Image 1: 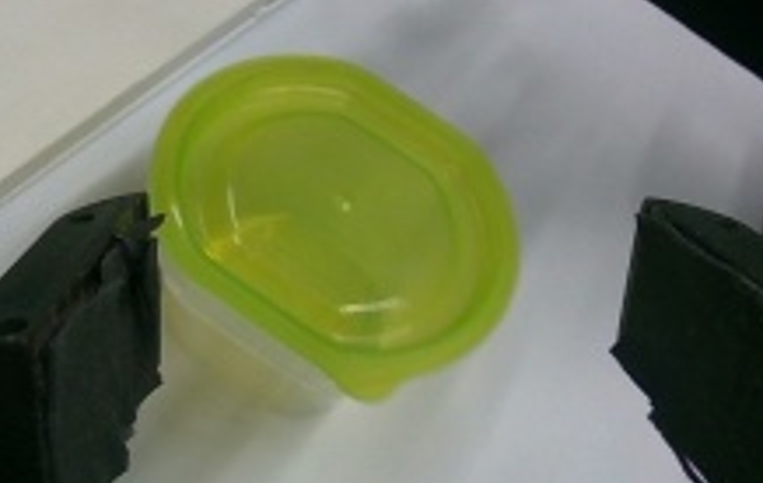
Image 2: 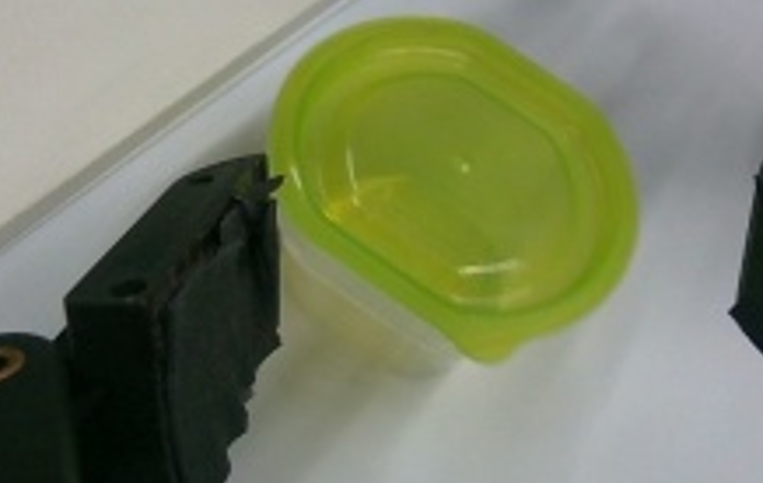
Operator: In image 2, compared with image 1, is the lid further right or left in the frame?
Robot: Right
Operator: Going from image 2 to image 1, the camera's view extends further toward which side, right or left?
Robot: Right
